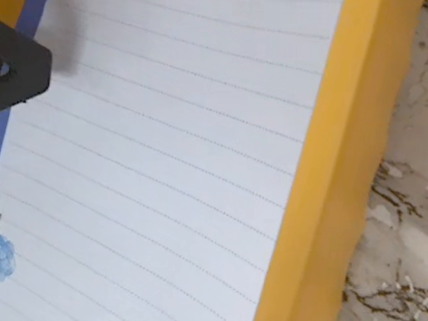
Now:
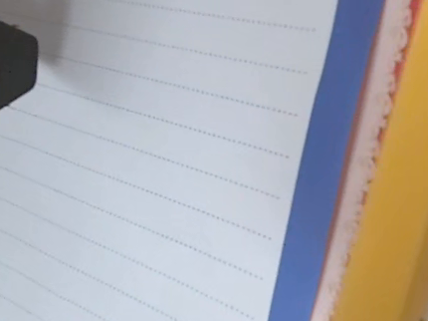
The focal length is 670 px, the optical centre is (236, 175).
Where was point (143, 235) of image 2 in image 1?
[141, 227]
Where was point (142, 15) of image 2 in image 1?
[144, 60]
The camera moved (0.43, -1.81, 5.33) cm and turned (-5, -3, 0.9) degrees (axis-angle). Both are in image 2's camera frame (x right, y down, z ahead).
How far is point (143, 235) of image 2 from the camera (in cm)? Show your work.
In image 1: (141, 227)
Lens distortion: small
With the camera's turn undone = (141, 227) rotated by (5, 3, -0.9) degrees = (177, 169)
Parallax in y = 169 − 235 = -66 px
Pixels from centre = 169 − 175 = -6 px
Depth = (focal length × move down − pixels from centre × move ahead) ÷ parallax = (670 × (-1.81) − (-6) × 5.33) ÷ (-66) = (-1212.7 − (-31.98)) ÷ (-66) = -1180.72 ÷ (-66) = 17.9 cm
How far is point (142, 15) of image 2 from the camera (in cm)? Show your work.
In image 1: (144, 60)
Lens distortion: small, but non-square pixels can throw off triangulation
Depth by eye ≈ 18.1 cm
